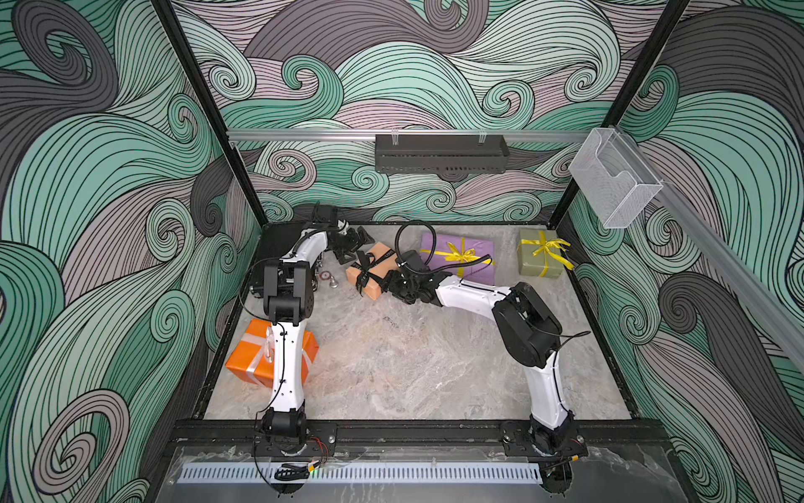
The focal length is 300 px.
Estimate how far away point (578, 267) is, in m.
1.130
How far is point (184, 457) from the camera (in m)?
0.726
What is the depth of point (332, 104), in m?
0.917
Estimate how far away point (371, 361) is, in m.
0.878
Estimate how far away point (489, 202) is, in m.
1.211
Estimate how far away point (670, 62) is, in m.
0.757
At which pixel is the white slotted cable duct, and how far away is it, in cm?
(228, 472), 71.0 cm
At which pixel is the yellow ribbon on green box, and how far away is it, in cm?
(548, 247), 106.2 cm
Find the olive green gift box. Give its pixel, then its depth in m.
(539, 252), 1.054 m
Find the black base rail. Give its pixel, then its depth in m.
(189, 438), 0.759 m
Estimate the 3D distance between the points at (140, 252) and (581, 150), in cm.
122.7
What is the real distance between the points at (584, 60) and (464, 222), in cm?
64.5
